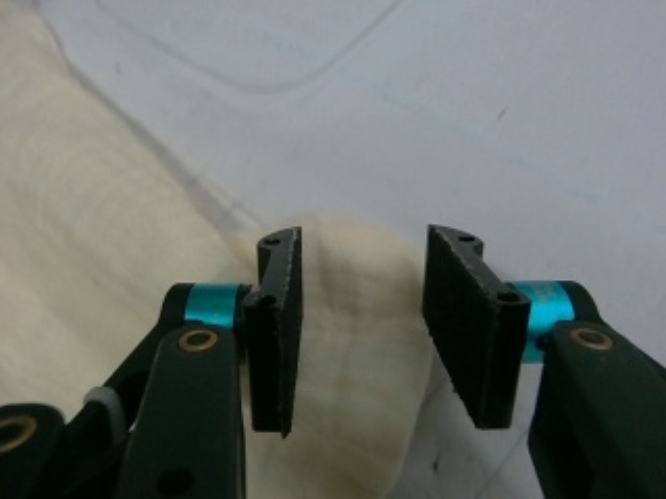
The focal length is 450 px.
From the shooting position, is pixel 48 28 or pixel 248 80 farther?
pixel 48 28

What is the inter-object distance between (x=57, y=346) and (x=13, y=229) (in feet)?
0.17

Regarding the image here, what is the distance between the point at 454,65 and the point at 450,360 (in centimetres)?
10.7

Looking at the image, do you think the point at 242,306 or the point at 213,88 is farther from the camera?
the point at 213,88

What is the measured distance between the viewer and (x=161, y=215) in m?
0.12

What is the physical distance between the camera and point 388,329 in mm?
95

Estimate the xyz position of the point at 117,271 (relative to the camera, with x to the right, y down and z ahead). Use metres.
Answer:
(-0.057, 0.006, 0.118)

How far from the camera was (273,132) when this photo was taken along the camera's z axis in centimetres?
15.0

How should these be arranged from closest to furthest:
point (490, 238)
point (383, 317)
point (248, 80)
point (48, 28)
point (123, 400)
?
point (123, 400) → point (383, 317) → point (490, 238) → point (248, 80) → point (48, 28)

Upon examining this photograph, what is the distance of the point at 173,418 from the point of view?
5.3 cm

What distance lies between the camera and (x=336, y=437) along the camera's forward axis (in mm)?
90

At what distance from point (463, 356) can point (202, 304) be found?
0.150ft

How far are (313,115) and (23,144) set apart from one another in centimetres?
10.9

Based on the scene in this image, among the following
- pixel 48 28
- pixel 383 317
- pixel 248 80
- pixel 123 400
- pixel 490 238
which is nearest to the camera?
pixel 123 400

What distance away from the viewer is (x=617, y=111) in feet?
0.43

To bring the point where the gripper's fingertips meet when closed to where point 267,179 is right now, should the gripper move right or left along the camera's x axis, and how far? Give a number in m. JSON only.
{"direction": "left", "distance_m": 0.026}

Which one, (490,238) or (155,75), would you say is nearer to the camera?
(490,238)

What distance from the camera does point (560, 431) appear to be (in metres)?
0.07

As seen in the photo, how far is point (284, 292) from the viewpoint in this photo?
7.4 centimetres

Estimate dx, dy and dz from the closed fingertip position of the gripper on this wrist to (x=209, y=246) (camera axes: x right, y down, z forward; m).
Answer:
(-0.037, -0.009, 0.004)

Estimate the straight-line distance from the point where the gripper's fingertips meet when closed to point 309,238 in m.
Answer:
0.02

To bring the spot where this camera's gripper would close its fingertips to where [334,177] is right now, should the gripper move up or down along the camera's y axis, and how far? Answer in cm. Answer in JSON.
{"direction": "up", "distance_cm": 3.0}

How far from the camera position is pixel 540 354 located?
7.5 centimetres

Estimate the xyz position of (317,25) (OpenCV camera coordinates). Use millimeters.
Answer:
(-6, -84, 169)

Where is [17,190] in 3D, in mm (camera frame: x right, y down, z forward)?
(-108, -20, 149)
